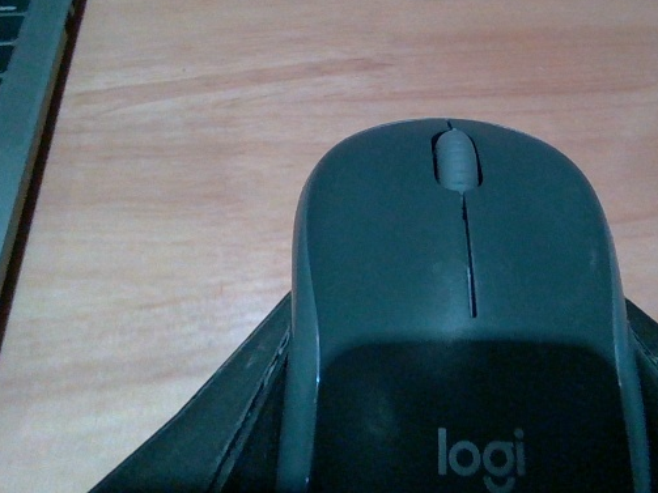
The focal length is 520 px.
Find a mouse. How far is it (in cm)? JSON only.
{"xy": [462, 358], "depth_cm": 7.2}
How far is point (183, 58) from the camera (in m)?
0.219
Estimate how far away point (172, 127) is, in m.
0.195
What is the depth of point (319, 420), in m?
0.071
